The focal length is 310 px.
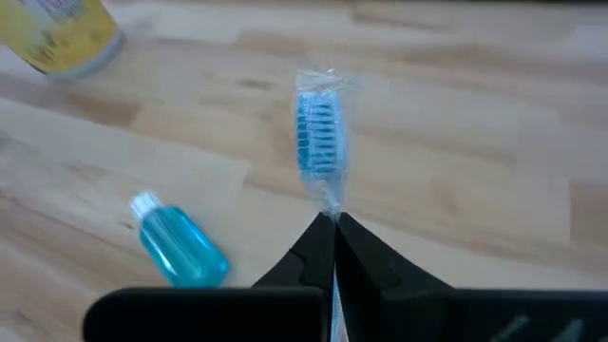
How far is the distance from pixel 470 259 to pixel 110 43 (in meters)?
0.429

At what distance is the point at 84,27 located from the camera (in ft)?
1.097

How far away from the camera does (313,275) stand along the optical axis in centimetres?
6.3

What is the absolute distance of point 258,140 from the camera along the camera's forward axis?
0.261m

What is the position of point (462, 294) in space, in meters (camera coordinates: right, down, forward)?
(0.018, 0.014, 0.035)

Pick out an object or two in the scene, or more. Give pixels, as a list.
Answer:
- wrapped toothbrush (316, 142)

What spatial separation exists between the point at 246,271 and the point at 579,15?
0.338m

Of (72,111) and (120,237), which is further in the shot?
(72,111)

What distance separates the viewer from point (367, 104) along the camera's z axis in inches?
10.09

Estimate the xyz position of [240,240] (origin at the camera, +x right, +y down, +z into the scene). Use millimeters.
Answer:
(-45, 48, 219)

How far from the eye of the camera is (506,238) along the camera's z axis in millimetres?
184

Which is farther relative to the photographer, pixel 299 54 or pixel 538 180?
pixel 299 54

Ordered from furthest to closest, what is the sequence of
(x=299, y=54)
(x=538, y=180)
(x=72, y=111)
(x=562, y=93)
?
(x=72, y=111) > (x=299, y=54) > (x=562, y=93) > (x=538, y=180)

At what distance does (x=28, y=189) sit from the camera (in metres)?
0.288

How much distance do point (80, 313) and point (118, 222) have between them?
2.67 inches

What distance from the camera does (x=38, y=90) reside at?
368mm

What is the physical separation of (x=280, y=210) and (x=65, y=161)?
0.753ft

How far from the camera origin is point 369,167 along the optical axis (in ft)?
0.745
